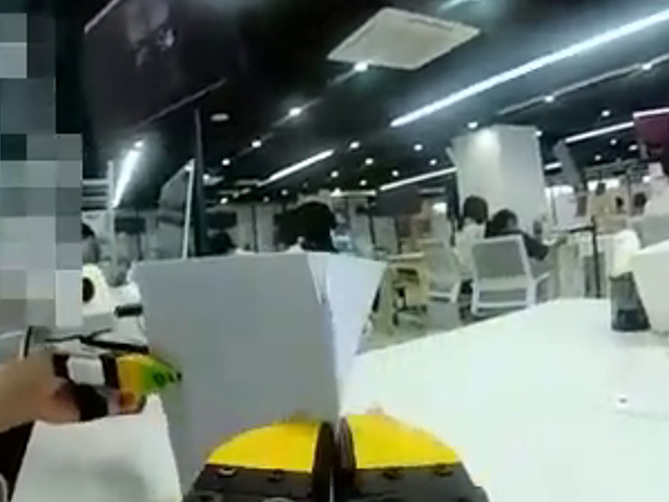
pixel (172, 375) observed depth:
299 millimeters.
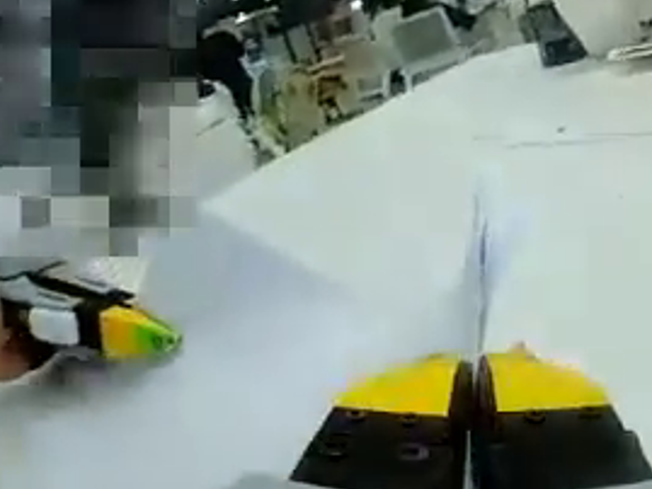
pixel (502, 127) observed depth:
497 millimeters.
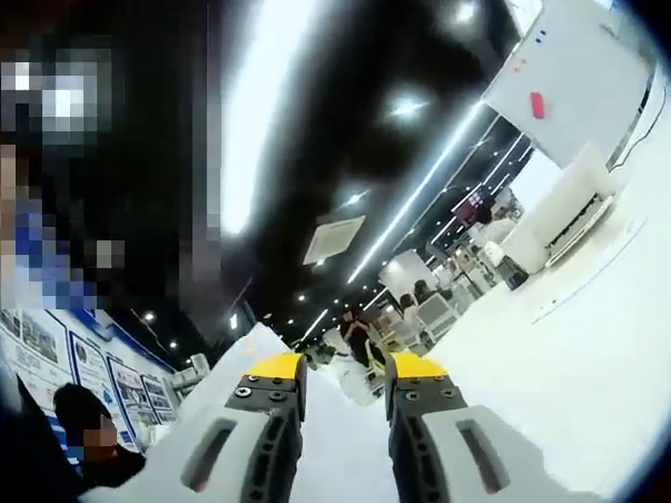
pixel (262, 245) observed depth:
3024 millimeters.
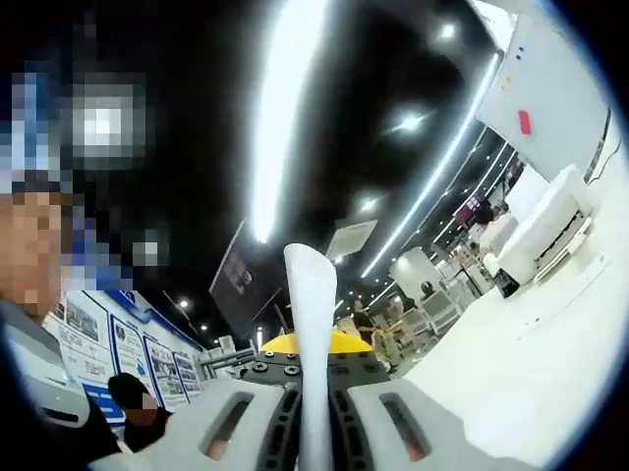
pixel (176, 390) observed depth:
1817 millimeters.
